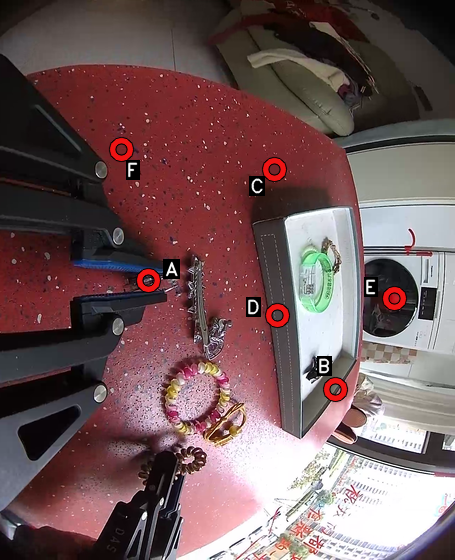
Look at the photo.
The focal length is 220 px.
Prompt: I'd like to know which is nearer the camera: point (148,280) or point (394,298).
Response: Point (148,280).

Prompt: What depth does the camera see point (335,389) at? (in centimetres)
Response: About 29.5 cm.

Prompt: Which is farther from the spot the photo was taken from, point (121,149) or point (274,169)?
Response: Point (274,169).

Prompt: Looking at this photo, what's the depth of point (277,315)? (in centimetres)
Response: About 19.6 cm.

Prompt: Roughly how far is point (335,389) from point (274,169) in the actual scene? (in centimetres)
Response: About 34.9 cm.

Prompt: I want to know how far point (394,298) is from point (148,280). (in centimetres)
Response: About 137.4 cm.

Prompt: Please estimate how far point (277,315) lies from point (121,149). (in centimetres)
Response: About 19.0 cm.

